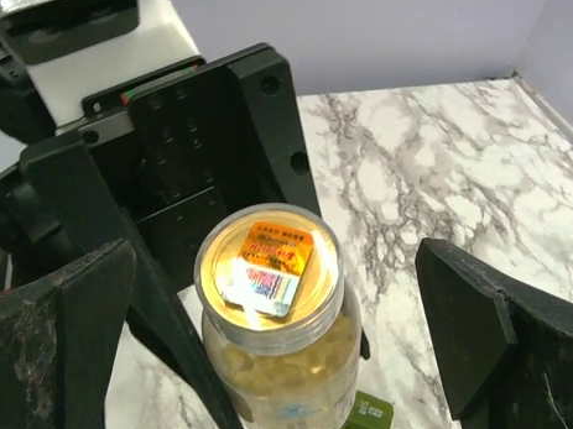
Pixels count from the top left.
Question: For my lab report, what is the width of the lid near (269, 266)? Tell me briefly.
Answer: Close to 3.8 cm.

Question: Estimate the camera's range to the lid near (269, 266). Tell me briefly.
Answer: Looks like 12.7 cm.

